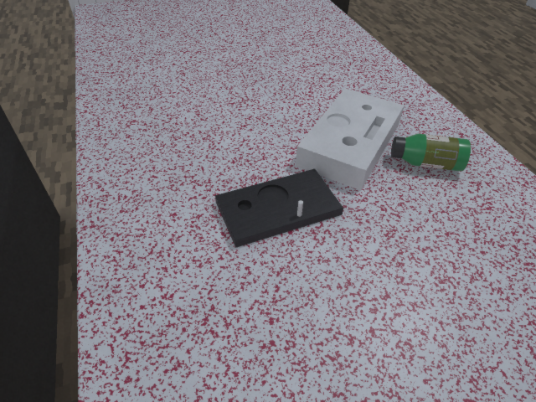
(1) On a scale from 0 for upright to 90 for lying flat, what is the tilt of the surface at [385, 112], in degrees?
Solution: About 90 degrees
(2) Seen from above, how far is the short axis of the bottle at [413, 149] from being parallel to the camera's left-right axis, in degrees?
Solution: About 81 degrees
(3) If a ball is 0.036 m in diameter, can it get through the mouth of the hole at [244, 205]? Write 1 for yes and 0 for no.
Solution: 0
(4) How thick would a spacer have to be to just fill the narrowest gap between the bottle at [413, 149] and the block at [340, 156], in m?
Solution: About 0.009 m
